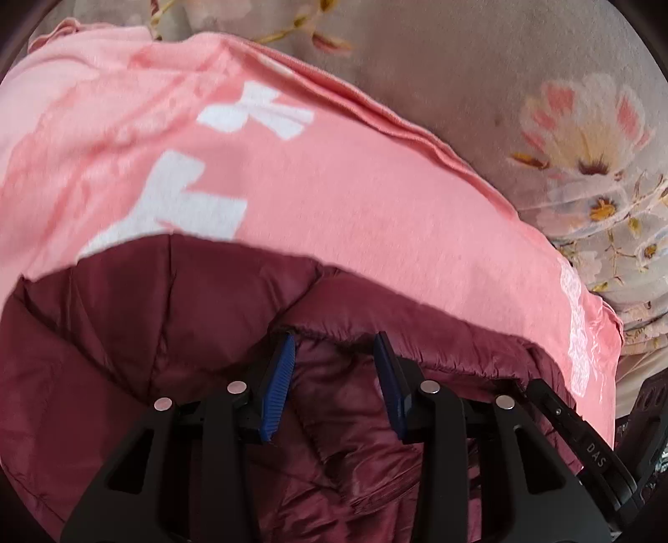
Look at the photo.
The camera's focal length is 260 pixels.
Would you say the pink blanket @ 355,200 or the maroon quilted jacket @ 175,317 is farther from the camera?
That's the pink blanket.
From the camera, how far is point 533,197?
281 millimeters, roughly.
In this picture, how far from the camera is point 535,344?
The depth is 188 millimeters.
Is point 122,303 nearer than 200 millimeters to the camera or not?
Yes
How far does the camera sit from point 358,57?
That's 196 millimeters.
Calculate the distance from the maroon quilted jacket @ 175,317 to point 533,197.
Estimated: 426 millimeters.
